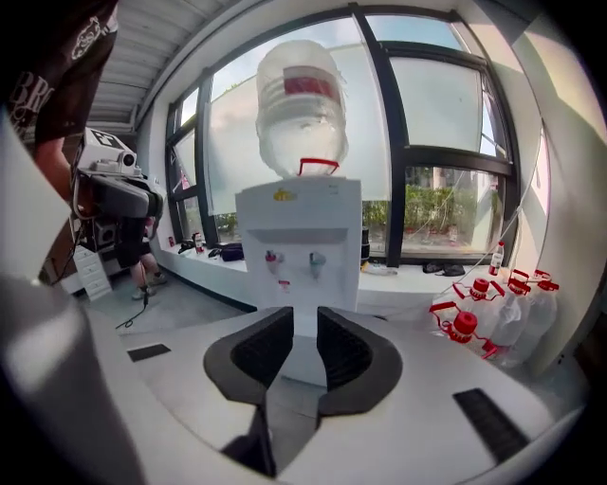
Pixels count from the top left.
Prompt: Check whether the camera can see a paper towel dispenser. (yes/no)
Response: no

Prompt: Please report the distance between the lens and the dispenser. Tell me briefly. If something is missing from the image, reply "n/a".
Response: 321 millimeters, roughly.

